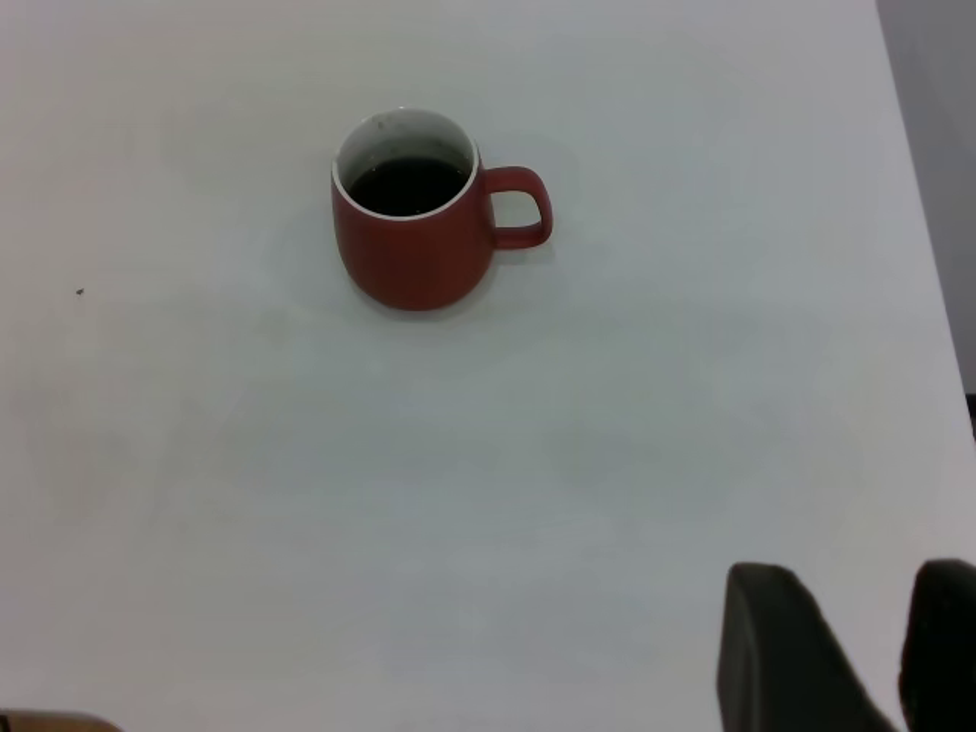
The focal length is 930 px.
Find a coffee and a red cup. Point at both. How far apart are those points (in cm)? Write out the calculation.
Coffee: at (407, 186), depth ≈ 55.9 cm
Red cup: at (415, 263), depth ≈ 51.5 cm
Difference across the image ≈ 5.2 cm
Depth difference = 55.9 − 51.5 = 4.4 cm
Distance = √(difference across the image² + depth difference²) = √(5.2² + 4.4²) = 6.8 cm
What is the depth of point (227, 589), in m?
0.480
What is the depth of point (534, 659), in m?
0.461
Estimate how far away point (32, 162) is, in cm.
62.9
